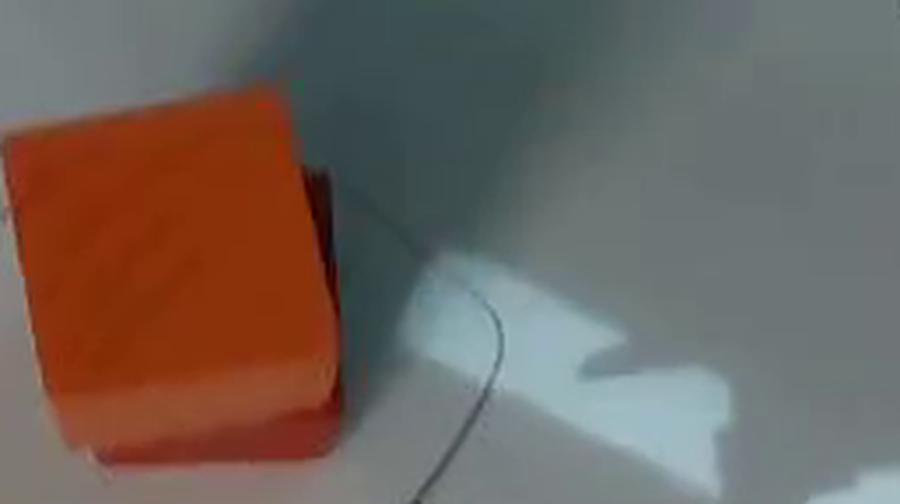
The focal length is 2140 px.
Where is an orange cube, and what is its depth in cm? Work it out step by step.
Location: (166, 232)
Edges: (29, 297), (318, 243)
Size in pixels = sqrt((318 - 29)^2 + (297 - 243)^2) = 294 px
Actual size: about 4.9 cm
Depth = focal length * actual size / size in pixels = 2140 * 4.9 / 294 = 35.7 cm
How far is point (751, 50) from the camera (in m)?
0.470
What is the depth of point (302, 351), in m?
0.352
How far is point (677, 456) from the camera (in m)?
0.448
